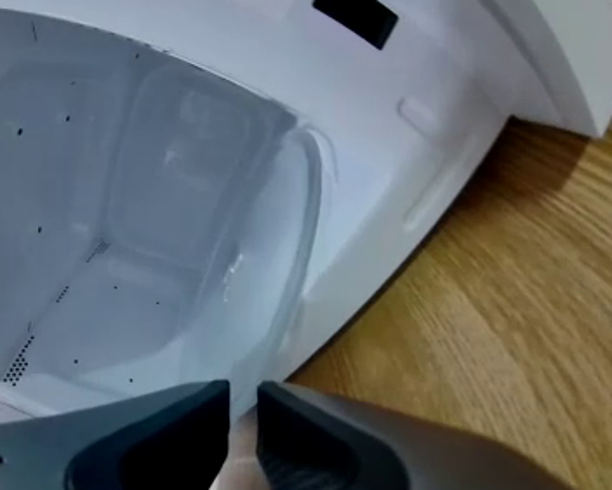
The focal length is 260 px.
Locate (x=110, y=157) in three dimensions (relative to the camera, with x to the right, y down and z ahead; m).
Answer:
(-0.223, -0.107, 0.243)

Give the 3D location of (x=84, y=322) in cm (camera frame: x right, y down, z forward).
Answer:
(-24.0, 8.7, 21.6)

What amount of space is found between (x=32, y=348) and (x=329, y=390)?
10.52 inches

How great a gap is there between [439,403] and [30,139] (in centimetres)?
28.8

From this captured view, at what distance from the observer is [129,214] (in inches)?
11.53

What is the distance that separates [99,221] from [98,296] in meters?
0.10

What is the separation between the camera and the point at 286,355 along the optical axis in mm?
139

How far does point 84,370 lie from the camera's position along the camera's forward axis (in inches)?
7.04

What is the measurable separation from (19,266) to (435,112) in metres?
0.29

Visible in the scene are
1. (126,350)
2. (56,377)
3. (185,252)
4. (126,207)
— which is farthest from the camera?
(185,252)

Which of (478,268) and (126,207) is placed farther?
(126,207)

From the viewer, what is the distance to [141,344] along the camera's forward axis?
0.25 meters

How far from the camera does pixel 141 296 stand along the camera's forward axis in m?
0.30

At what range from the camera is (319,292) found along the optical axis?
0.362 feet

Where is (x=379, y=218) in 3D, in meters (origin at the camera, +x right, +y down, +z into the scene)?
(0.026, -0.009, 0.094)

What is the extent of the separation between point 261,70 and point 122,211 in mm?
321

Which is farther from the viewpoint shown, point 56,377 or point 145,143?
point 145,143

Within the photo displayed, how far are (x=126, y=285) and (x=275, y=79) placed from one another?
338mm

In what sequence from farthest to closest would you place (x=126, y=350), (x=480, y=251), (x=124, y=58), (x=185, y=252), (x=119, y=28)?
1. (x=185, y=252)
2. (x=126, y=350)
3. (x=124, y=58)
4. (x=480, y=251)
5. (x=119, y=28)

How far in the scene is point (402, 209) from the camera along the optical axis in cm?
9.4

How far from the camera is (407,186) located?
8.9cm

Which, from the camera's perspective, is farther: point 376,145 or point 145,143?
point 145,143

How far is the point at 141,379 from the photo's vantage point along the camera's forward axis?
21.3 cm
